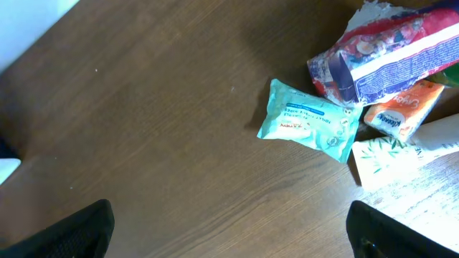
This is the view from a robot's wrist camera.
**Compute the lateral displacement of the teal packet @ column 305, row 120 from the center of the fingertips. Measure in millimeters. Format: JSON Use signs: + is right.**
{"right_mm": 100}

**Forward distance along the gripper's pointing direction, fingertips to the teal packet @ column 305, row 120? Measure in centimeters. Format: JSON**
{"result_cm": 21}

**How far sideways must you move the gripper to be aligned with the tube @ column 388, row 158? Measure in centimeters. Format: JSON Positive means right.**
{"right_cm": 20}

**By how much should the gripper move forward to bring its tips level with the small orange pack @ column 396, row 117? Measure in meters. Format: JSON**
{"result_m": 0.19}

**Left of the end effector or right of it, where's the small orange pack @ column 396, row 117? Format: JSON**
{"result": "right"}

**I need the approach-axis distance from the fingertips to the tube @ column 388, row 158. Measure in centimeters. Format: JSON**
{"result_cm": 18}

